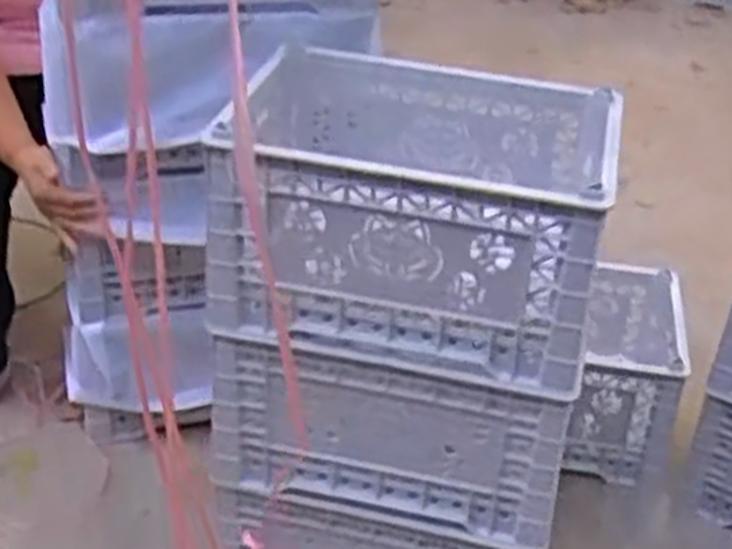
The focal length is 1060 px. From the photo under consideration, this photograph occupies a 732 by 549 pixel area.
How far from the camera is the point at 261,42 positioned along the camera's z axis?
134.5 centimetres

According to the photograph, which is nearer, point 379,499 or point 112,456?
point 379,499

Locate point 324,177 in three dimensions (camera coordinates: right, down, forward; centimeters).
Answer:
(-4.1, -9.5, 103.6)

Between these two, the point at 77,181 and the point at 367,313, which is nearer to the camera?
the point at 367,313

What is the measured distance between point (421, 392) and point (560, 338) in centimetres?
17.2

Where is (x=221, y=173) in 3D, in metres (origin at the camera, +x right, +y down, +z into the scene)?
(-0.146, -0.102, 1.071)

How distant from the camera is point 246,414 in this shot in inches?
48.72

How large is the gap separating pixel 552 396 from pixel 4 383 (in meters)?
0.994

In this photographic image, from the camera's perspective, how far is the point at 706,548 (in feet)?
5.291

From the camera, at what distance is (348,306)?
113.0 cm

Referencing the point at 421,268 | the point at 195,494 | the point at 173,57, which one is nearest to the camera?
the point at 421,268

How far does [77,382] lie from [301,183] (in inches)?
27.34

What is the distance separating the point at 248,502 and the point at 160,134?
476 mm

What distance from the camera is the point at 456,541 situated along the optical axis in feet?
4.147

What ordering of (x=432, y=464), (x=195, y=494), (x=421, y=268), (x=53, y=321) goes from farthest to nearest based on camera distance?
(x=53, y=321) > (x=195, y=494) > (x=432, y=464) > (x=421, y=268)

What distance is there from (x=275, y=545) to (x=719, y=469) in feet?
2.154

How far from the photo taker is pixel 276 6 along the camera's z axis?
4.379ft

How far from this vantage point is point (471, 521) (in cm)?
124.3

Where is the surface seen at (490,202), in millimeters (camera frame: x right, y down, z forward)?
(120, -70, 1014)

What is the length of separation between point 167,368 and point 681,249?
1.229 m

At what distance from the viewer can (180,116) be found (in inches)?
53.57

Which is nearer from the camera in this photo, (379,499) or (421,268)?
(421,268)

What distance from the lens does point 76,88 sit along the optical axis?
1.326m
